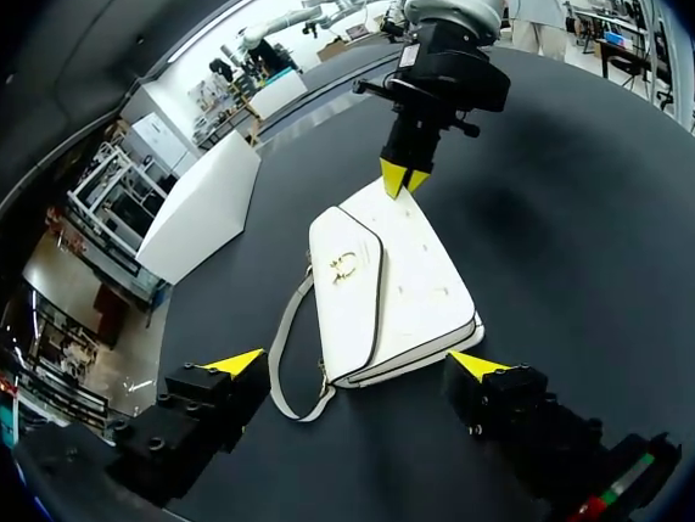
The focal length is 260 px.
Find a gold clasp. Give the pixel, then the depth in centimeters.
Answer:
[345, 265], 25.2 centimeters

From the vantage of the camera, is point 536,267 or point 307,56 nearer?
point 536,267

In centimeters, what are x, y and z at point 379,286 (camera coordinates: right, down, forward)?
(2.7, 2.2, 21.9)

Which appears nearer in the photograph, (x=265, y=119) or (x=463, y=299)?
(x=463, y=299)

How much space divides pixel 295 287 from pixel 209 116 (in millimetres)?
5593

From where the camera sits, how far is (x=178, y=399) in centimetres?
6.1

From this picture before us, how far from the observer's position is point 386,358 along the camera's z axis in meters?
0.18

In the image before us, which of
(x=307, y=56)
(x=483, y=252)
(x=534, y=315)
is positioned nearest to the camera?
(x=534, y=315)

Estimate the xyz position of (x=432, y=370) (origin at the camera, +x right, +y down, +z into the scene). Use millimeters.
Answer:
(77, 99, 209)

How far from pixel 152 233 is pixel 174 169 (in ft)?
14.77

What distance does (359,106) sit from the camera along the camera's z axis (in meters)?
0.68

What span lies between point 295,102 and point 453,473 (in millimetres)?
1532

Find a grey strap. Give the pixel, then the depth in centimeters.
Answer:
(278, 344), 30.3 centimeters

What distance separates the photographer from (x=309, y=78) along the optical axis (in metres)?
1.67

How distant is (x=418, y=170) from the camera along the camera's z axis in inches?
9.73

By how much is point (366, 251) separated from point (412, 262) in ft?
0.16

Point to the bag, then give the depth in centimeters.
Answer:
[404, 288], 20.5 centimeters

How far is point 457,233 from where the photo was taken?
0.28m

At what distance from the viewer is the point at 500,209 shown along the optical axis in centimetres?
26.5

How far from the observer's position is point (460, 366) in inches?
3.61
